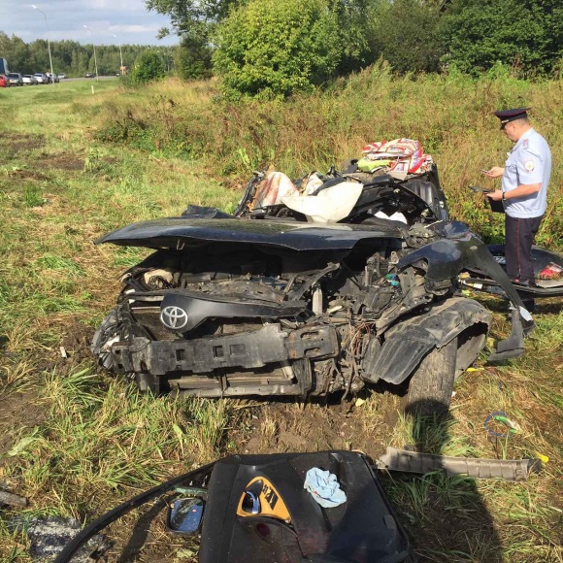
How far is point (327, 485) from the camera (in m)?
1.998
